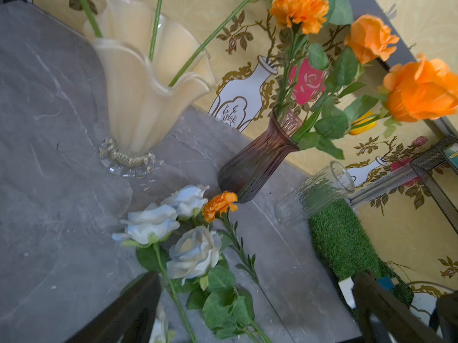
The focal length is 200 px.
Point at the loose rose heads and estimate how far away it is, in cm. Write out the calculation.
Location: (194, 252)
Endpoints: (178, 241), (208, 268)
Size in the image = √((208 - 178)² + (268 - 241)²) = 40 px
Actual size ≈ 5.7 cm
Distance = focal length × actual size / size in the image = 200 × 5.7 / 40 = 28.5 cm
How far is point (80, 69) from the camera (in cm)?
41.2
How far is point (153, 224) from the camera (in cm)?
28.3
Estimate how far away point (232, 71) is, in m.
0.537
